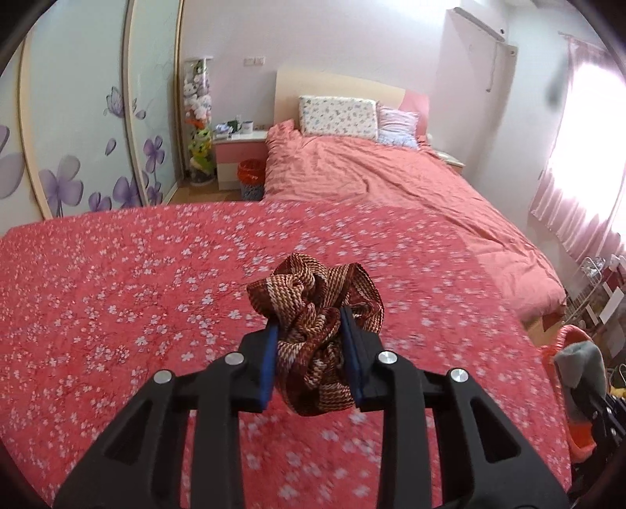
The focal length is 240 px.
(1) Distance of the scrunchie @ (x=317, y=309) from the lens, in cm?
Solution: Approximately 11 centimetres.
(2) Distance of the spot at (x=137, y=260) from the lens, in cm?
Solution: Approximately 25 centimetres.
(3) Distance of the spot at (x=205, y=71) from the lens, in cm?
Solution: Approximately 133 centimetres.
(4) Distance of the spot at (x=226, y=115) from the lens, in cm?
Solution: Approximately 173 centimetres.
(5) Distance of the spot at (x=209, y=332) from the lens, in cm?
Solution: Approximately 20 centimetres.
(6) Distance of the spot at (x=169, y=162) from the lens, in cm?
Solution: Approximately 165 centimetres.
